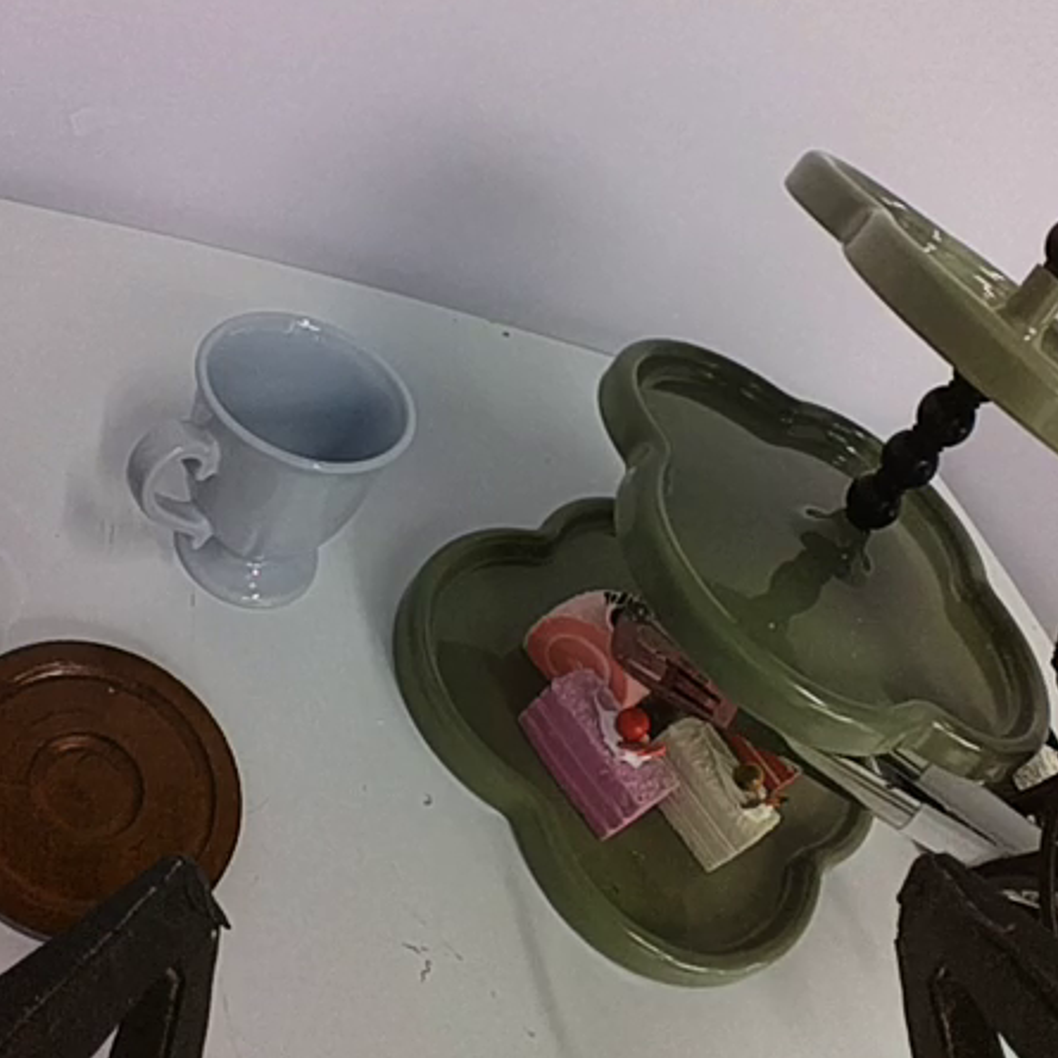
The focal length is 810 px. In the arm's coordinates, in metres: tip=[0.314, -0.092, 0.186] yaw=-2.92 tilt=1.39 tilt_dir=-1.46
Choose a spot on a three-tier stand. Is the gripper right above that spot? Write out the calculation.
Three-tier stand: at (776, 557)
Going straight down, the gripper lands: below the picture
Gap right in the picture ≈ 0.118 m
Gap up in the picture ≈ 0.176 m
Picture right, in the arm's axes = (cos(yaw), sin(yaw)) = (cos(-2.92), sin(-2.92)) = (-0.976, -0.220)
Picture up, in the arm's axes = (-sin(yaw), cos(yaw)) = (0.220, -0.976)
Move = gap right × picture right + gap up × picture up = 0.118 × (-0.976, -0.220) + 0.176 × (0.220, -0.976) = (-0.076, -0.198) m
Target = tip + move = (0.314, -0.092) + (-0.076, -0.198) = (0.238, -0.290) m
Distance to move = √((-0.076)² + (-0.198)²) = 0.212 m
Lined up (within 0.02 m)? 0.212 ≥ 0.02, so no
